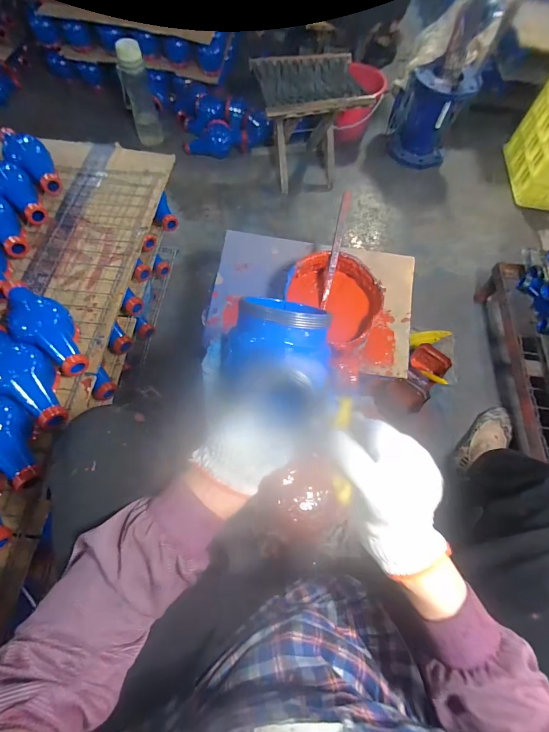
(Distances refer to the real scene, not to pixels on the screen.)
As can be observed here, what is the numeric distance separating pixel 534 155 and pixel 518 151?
10.9 centimetres

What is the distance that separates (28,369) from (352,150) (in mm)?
1299

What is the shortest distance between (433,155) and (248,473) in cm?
132.1

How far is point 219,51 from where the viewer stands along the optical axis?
1.101 meters

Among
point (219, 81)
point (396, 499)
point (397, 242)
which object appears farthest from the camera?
point (219, 81)

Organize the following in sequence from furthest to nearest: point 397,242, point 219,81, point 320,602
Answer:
point 219,81 > point 397,242 > point 320,602

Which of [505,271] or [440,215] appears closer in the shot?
[505,271]

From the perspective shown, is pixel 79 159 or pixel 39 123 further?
pixel 39 123

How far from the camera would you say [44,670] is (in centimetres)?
23.9

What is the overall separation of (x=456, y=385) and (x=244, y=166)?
957 mm

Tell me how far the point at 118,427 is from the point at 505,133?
1575mm

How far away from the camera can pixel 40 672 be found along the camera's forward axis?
0.780ft

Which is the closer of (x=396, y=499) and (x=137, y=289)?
(x=396, y=499)

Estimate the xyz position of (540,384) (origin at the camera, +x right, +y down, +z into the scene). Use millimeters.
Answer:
(635, 44, 821)

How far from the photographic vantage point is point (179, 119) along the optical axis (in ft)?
3.881

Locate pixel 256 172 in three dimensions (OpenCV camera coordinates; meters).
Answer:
(-0.061, -0.650, 1.150)

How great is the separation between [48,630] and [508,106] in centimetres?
171.3

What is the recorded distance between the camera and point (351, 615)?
1.383 feet

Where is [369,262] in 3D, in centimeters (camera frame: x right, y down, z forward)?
(19.1, -20.8, 69.0)

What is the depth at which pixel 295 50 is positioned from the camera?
4.696 feet

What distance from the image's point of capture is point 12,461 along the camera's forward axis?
520mm

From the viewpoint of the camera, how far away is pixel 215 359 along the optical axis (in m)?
0.304

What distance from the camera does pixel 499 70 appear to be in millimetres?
1116
